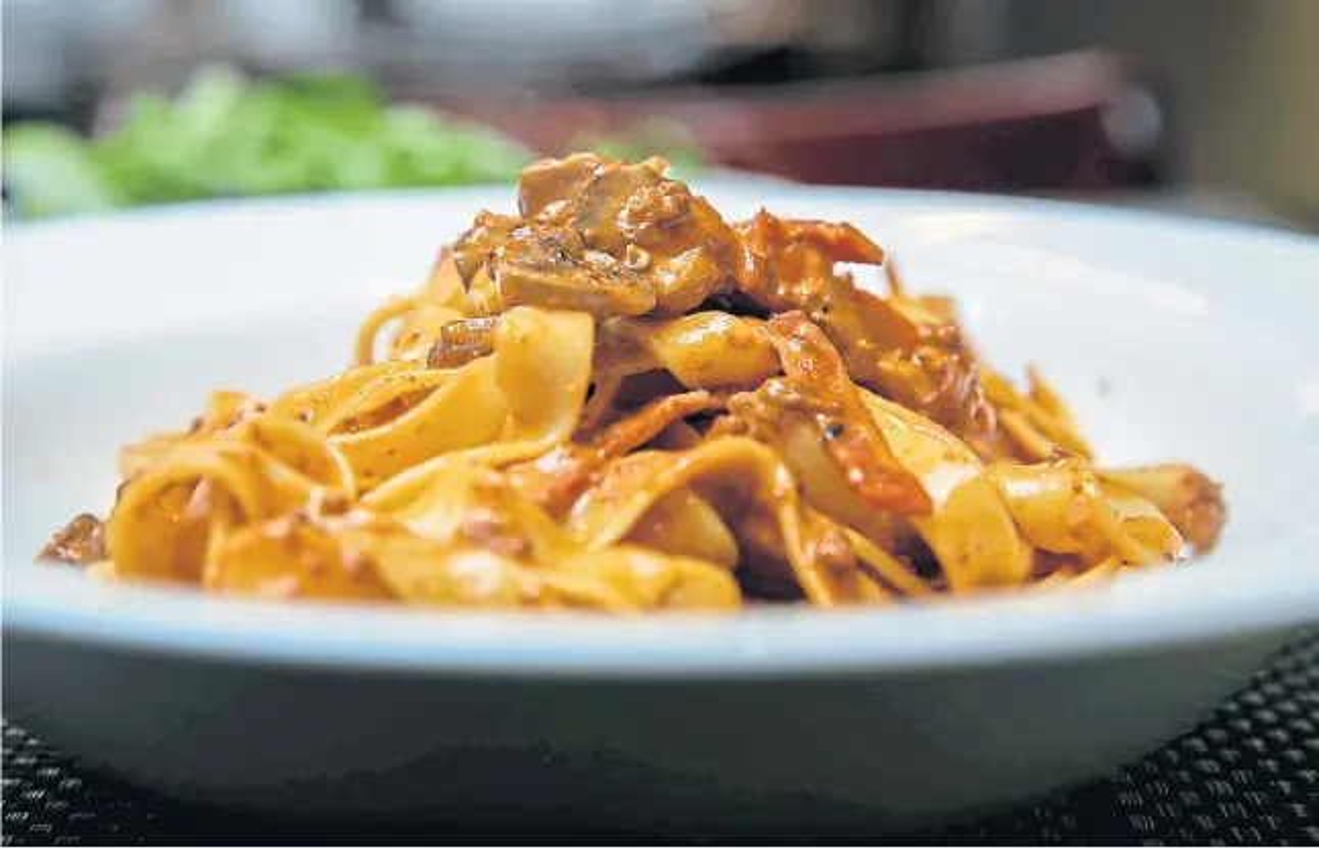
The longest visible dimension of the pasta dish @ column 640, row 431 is 165 mm.
